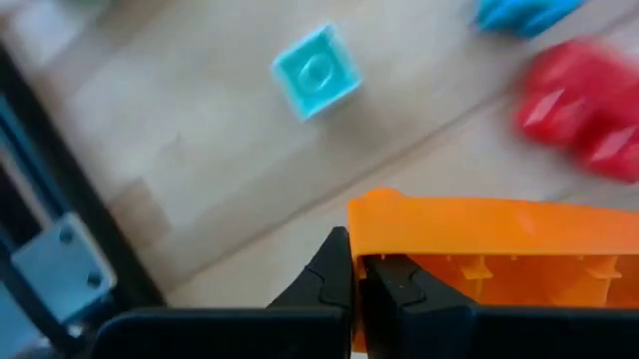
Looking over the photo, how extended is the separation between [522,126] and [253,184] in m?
0.139

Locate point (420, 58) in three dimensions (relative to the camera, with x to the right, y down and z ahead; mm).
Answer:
(49, -62, 162)

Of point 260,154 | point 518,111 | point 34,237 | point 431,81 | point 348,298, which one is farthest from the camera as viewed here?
point 34,237

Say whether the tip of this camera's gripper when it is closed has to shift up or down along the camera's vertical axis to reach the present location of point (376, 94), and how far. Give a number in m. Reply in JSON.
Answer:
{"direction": "up", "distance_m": 0.065}

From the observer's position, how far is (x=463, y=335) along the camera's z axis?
39mm

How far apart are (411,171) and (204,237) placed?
130 mm

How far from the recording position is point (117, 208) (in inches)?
8.21

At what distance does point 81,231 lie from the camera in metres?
0.187

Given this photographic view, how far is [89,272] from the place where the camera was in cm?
18.6

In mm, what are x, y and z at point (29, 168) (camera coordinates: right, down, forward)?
(-176, -9, 192)

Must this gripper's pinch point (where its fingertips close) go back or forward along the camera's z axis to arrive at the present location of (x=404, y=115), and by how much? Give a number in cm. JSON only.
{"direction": "forward", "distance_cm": 5.7}

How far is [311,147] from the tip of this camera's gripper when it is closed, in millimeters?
81

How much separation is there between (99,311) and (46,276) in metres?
0.038

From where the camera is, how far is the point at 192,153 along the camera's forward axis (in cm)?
19.3

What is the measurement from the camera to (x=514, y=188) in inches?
6.38

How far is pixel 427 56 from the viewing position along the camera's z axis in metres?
0.161

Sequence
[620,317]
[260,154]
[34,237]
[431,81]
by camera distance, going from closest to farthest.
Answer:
[620,317] → [431,81] → [260,154] → [34,237]

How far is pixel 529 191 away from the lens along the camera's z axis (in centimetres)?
16.1

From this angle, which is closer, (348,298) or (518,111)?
(348,298)

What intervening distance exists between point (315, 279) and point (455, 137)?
126 millimetres

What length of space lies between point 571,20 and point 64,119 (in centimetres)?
28.9

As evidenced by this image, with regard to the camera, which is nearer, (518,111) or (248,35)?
(518,111)

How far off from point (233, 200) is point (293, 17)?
10.8 centimetres

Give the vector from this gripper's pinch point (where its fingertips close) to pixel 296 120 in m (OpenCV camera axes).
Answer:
(-0.025, -0.053, 0.069)

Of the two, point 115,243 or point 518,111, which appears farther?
point 115,243

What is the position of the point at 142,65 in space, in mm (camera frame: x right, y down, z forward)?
(-107, -70, 191)

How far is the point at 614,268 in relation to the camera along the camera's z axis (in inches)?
3.43
